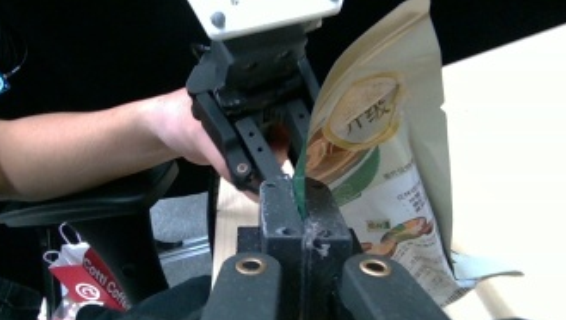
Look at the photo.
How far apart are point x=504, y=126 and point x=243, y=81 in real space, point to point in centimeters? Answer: 28.0 centimetres
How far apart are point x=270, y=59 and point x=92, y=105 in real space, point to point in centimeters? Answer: 107.5 centimetres
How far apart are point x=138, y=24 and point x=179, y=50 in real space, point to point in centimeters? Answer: 12.4 centimetres
